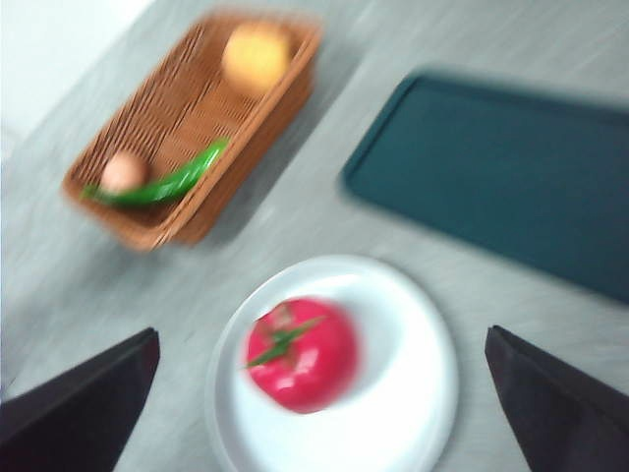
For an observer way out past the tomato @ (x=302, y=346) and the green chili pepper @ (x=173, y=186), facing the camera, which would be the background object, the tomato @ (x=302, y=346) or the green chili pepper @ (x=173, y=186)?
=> The tomato.
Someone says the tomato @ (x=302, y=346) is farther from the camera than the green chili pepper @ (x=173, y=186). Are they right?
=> No.
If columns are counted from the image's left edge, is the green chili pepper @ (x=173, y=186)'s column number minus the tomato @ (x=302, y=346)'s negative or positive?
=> Negative.
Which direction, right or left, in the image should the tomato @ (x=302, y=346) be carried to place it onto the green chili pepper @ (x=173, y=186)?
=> Left.
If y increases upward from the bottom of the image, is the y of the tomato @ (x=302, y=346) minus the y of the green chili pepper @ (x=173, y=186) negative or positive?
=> Negative.
